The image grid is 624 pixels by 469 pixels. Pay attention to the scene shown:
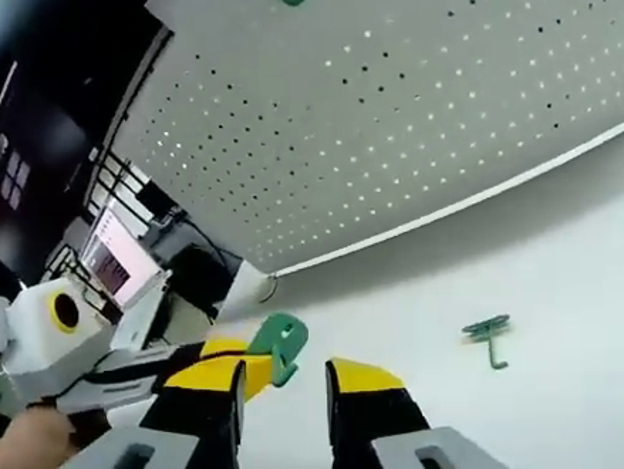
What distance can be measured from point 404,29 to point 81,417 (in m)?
0.373

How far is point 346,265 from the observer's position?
1.442 feet

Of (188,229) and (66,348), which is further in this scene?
(188,229)

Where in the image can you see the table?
(604,340)

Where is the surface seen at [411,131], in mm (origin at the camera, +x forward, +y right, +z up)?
(290, 106, 106)

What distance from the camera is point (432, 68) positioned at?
0.235 meters

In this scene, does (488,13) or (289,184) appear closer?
(488,13)

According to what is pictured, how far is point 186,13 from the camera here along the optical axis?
82.02 inches

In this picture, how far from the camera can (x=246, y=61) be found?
10.64 inches

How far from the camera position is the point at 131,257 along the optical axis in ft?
2.211

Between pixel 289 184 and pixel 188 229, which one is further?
pixel 188 229

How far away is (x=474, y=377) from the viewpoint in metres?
0.206

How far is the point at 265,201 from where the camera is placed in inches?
16.49

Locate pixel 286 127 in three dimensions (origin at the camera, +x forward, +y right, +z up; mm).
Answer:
(322, -27, 120)

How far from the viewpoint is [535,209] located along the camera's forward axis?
257 mm

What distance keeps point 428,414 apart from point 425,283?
0.146 meters

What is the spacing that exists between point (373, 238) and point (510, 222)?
0.195 m

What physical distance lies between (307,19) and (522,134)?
248mm
